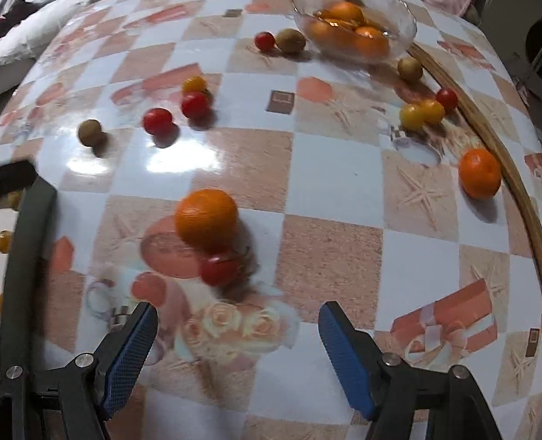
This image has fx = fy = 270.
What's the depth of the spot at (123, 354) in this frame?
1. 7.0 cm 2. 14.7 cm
1. 7.0 cm
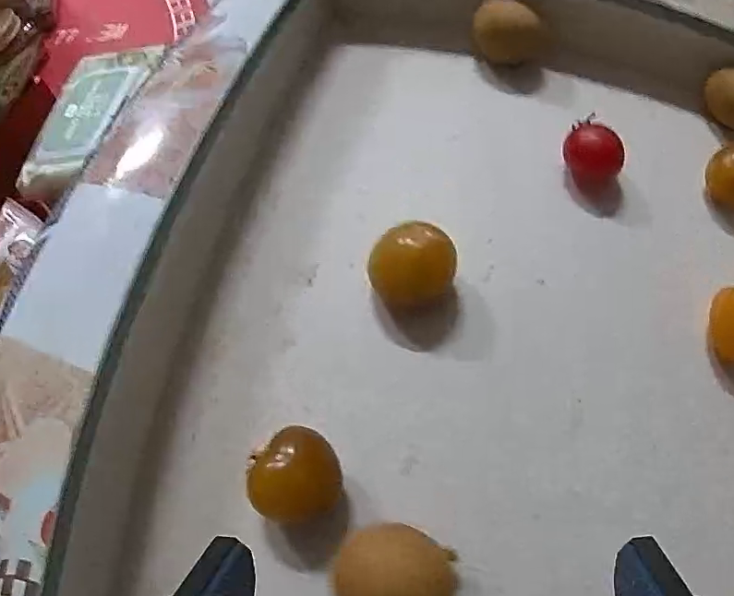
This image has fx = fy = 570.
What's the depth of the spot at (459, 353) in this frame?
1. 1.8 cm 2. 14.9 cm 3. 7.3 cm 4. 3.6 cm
2. 14.9 cm
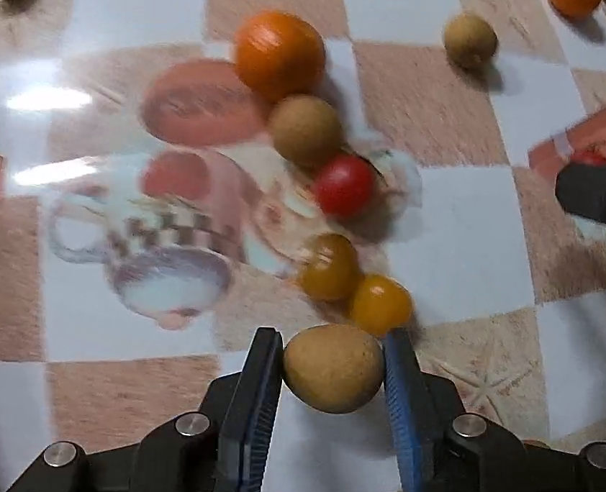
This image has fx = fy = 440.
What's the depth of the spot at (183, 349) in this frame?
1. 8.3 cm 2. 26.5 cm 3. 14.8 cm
3. 14.8 cm
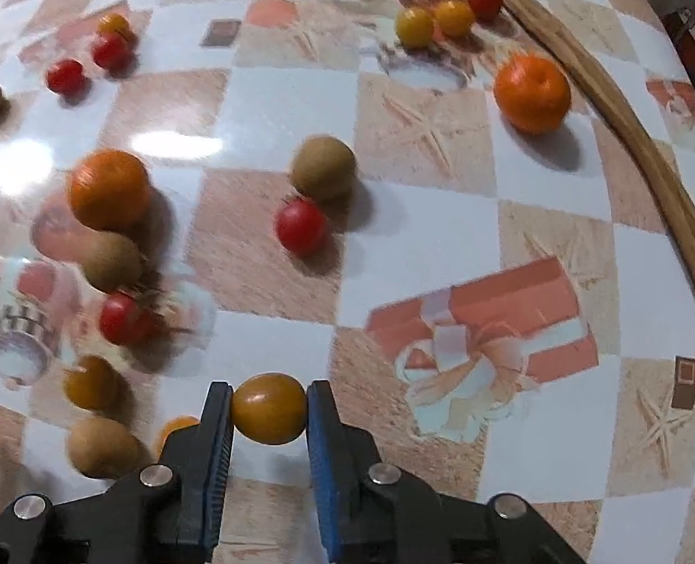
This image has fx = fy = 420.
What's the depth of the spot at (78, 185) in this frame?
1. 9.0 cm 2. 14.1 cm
2. 14.1 cm
